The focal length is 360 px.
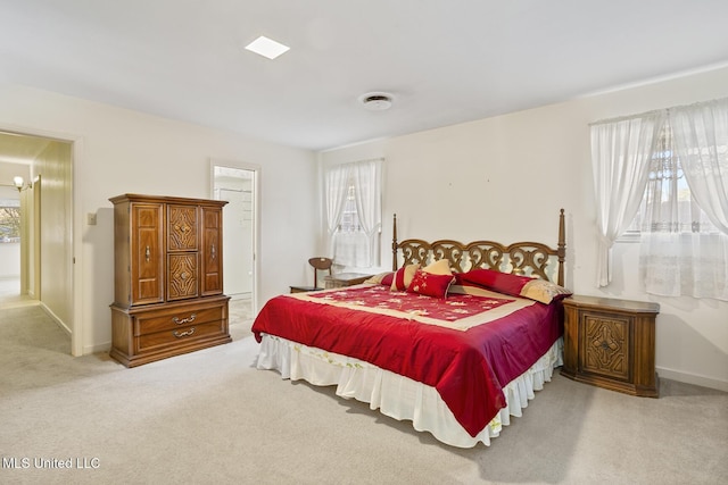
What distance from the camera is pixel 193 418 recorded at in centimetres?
243

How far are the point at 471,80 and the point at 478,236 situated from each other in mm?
1767

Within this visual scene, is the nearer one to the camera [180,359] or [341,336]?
[341,336]

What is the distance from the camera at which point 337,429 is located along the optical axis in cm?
230

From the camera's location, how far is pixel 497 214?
409cm

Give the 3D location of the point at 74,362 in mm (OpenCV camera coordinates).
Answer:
(-2754, 1147, 3461)

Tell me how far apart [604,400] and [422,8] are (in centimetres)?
300

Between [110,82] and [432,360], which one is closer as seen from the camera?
[432,360]

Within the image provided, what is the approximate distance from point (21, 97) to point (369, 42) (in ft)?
10.6

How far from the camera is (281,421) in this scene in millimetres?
2393

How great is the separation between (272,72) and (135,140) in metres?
2.03

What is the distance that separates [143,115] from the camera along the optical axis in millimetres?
4039

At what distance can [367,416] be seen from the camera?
2.48 m

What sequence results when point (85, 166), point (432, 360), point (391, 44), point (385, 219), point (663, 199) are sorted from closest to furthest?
point (432, 360)
point (391, 44)
point (663, 199)
point (85, 166)
point (385, 219)

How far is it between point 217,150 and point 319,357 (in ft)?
10.3

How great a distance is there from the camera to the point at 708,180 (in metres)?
2.87

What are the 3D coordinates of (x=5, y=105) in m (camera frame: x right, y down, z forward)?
(-3.18, -1.22, 3.22)

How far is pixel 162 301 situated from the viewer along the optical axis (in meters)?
3.67

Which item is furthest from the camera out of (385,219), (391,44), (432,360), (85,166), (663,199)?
(385,219)

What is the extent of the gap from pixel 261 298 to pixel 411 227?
92.5 inches

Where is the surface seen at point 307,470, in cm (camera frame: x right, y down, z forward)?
(-29, 119, 190)

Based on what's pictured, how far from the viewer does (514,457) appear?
6.57 feet

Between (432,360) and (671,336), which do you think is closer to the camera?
(432,360)
